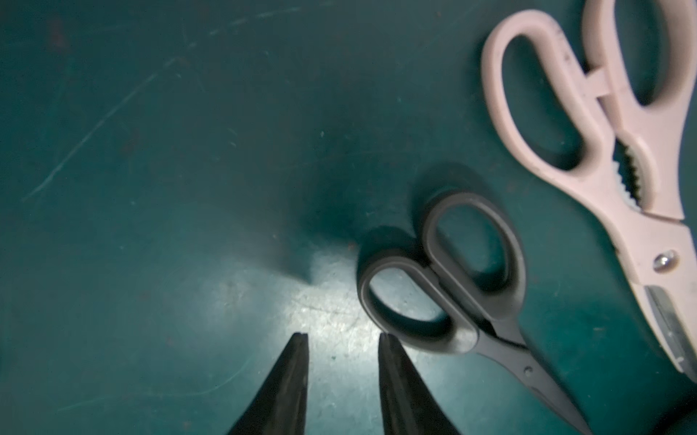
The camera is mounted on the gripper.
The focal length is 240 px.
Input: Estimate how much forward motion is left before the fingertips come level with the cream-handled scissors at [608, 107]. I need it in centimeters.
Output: About 4.1 cm.
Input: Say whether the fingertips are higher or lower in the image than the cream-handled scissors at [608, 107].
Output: In the image, the fingertips appear lower than the cream-handled scissors at [608, 107].
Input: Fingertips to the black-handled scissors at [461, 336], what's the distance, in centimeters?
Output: Distance is 5.8 cm.
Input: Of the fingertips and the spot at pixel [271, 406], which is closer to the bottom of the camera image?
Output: The spot at pixel [271, 406] is nearer the bottom of the camera image than the fingertips.
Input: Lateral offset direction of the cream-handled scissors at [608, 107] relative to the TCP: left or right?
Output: Going by the photo, right.
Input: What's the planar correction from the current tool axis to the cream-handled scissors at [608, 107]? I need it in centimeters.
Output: Go 10.4 cm right and 7.9 cm up.
